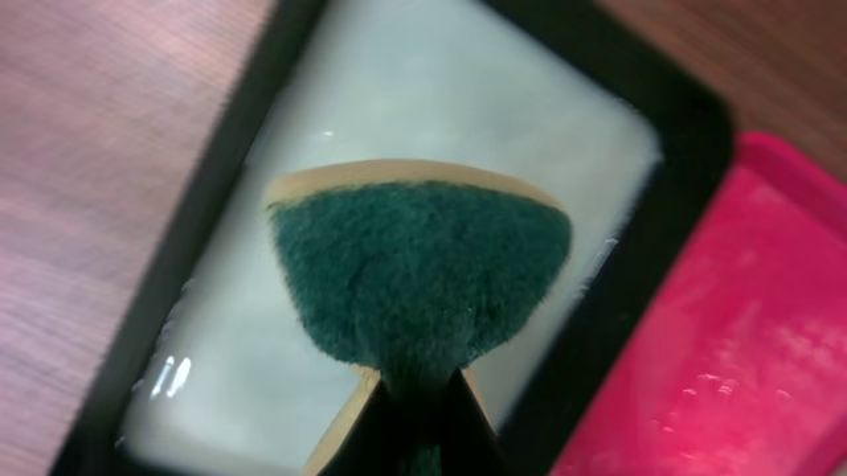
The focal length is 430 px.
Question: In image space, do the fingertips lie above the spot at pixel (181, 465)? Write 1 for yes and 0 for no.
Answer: 1

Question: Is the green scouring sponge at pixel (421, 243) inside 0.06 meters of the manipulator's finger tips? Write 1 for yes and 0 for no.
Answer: 1

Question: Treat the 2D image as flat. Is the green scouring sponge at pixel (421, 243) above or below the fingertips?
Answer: above

